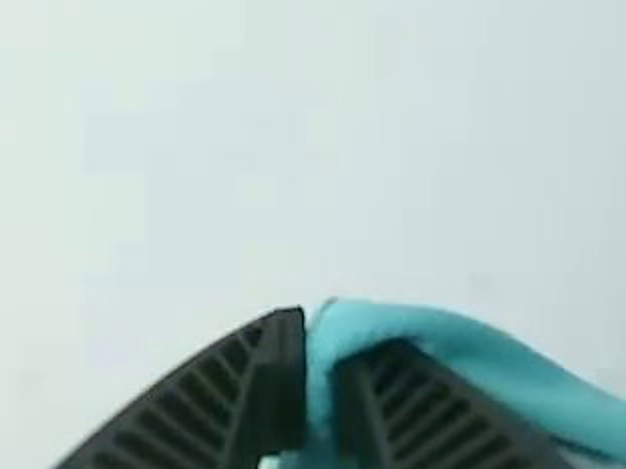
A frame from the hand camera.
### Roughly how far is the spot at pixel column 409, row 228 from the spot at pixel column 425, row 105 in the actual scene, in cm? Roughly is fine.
The distance is about 7 cm.

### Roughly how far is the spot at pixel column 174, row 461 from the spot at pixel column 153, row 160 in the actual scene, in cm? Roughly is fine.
The distance is about 41 cm.

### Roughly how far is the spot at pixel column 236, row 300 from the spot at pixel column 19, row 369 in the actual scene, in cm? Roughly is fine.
The distance is about 13 cm.

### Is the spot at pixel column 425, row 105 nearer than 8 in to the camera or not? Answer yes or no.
No

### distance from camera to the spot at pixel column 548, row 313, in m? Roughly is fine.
I'd say 0.50 m.

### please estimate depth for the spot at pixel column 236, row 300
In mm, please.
About 515 mm from the camera.

